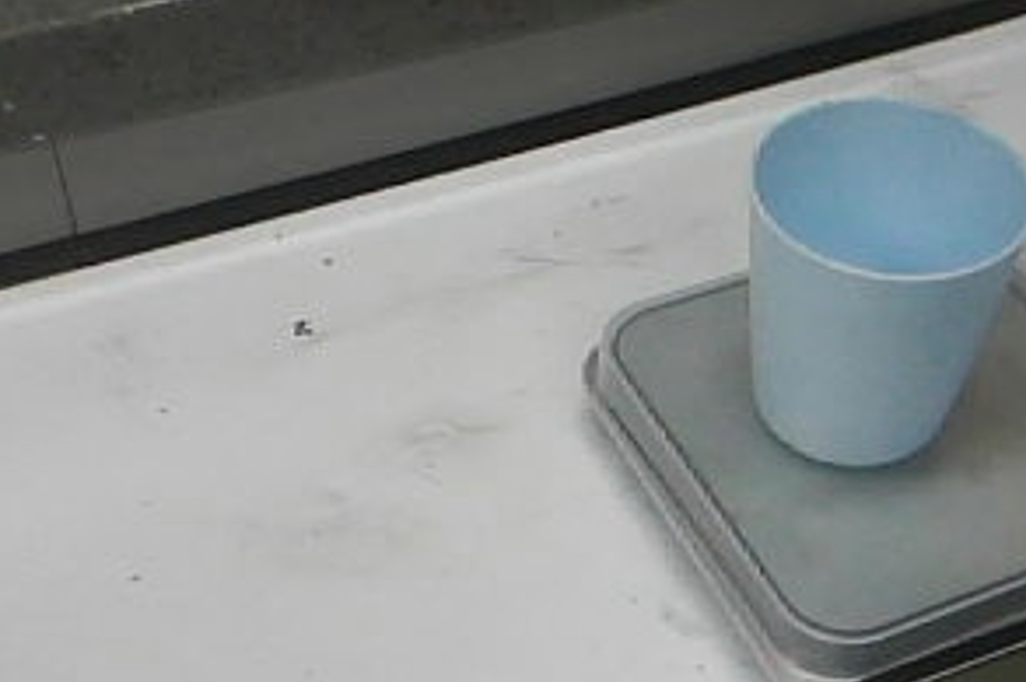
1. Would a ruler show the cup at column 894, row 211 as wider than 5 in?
nope
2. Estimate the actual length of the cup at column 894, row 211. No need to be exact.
Best guess, 4 in.
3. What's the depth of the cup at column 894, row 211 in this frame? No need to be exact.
The camera is 19 in from the cup at column 894, row 211.
